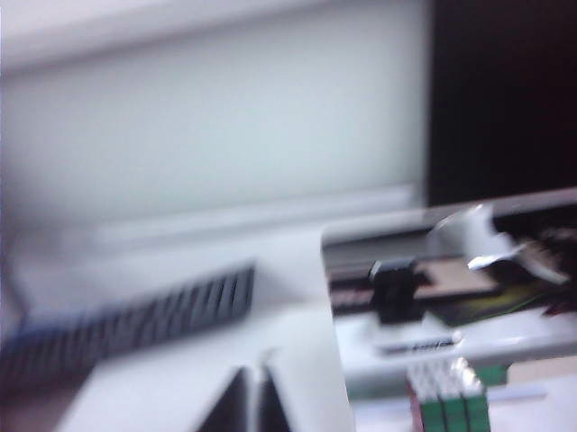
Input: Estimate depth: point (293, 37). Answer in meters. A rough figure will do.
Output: Approximately 0.53 meters
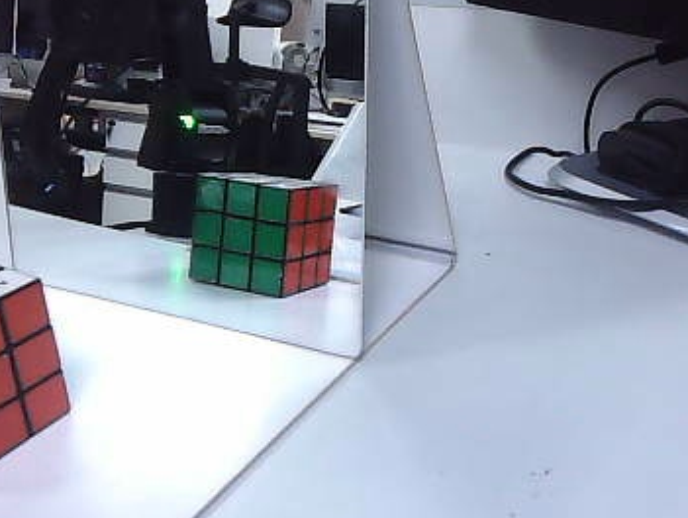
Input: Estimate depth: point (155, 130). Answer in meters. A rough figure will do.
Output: Approximately 0.38 meters
